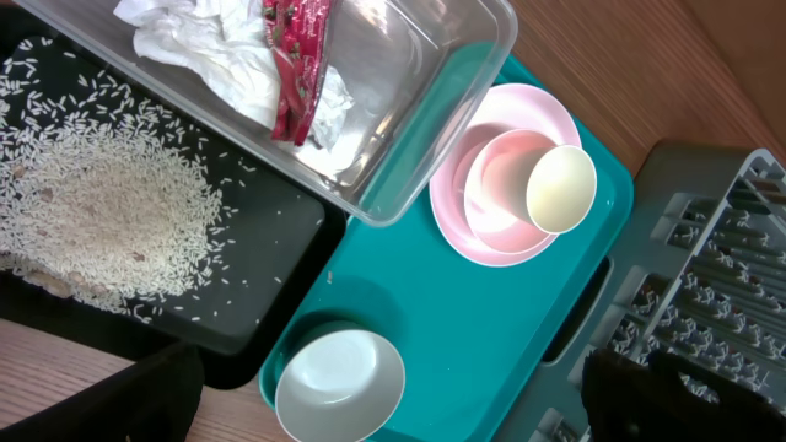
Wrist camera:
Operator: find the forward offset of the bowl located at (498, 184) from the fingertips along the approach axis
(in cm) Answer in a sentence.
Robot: Projected onto the approach axis, the distance from the fingertips to the bowl located at (498, 184) comes to 27.6 centimetres.
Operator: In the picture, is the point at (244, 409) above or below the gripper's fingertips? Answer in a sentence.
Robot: The point at (244, 409) appears below the gripper's fingertips in the picture.
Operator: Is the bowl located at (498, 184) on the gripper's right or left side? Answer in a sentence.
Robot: Relative to the gripper, the bowl located at (498, 184) is on the right.
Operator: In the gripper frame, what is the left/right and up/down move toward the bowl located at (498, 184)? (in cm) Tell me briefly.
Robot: It's 9.6 centimetres right and 5.9 centimetres down.
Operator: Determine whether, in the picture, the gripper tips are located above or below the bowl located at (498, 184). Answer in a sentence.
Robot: In the picture, the gripper tips are below the bowl located at (498, 184).
